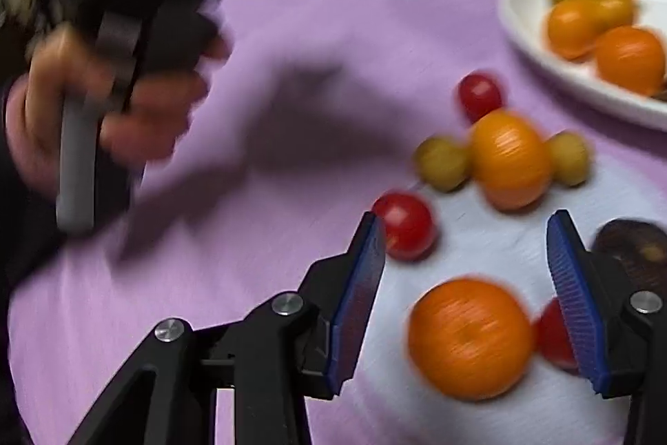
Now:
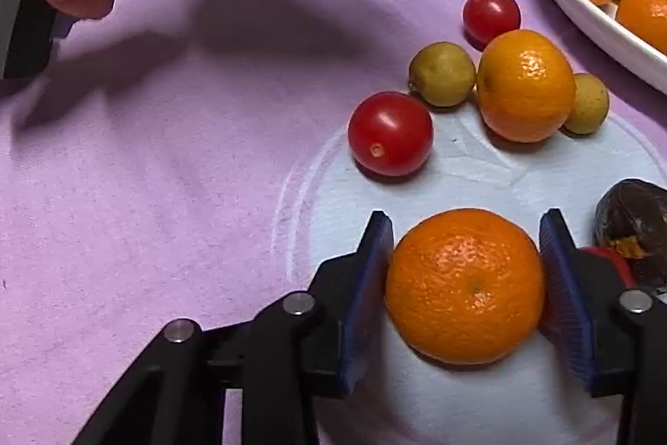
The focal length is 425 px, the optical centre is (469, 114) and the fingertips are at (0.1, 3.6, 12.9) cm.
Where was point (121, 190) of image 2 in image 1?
[198, 302]
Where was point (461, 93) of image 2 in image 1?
[459, 176]
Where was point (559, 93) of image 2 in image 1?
[533, 161]
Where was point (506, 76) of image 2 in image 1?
[485, 157]
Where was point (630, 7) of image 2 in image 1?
[605, 52]
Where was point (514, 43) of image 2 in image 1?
[486, 128]
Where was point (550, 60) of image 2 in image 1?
[519, 135]
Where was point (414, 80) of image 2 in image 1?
[421, 171]
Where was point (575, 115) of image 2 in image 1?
[560, 173]
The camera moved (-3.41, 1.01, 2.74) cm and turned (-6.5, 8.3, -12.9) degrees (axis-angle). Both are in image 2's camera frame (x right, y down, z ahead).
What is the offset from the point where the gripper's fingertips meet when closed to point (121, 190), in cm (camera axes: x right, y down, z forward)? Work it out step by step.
In image 1: (198, 302)
Lens distortion: too large to triangulate
Estimated depth ≈ 11.8 cm
Right of the camera ≈ -13.1 cm
Down from the camera ≈ 2.8 cm
From the fingertips = (right, down, depth) - fingertips = (-13.1, 2.8, 11.8) - (0.1, 3.6, 12.9) = (-13.2, -0.8, -1.1) cm
Between the fingers? no
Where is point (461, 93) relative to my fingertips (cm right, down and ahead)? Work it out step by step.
In image 1: (459, 176)
Lens distortion: small
With the camera's turn undone = (459, 176) rotated by (6.5, -8.3, 12.9) degrees = (389, 118)
Parallax in x = 389 - 461 = -72 px
Pixels from centre = 389 - 469 = -80 px
Depth = (focal length · move right - pixels from centre · move ahead) / parallax = (425 · (-3.41) - (-80) · 2.74) / (-72) = (-1449.25 - (-219.2)) / (-72) = -1230.05 / (-72) = 17.1 cm
Right of the camera = (x - centre x) · depth / focal length = (461 - 469) · 17.1 / 425 = -0.3 cm
Down from the camera = (y - centre y) · depth / focal length = (93 - 114) · 17.1 / 425 = -0.8 cm
From the fingertips = (right, down, depth) - fingertips = (-0.3, -0.8, 17.1) - (0.1, 3.6, 12.9) = (-0.4, -4.4, 4.2) cm
Between the fingers? no
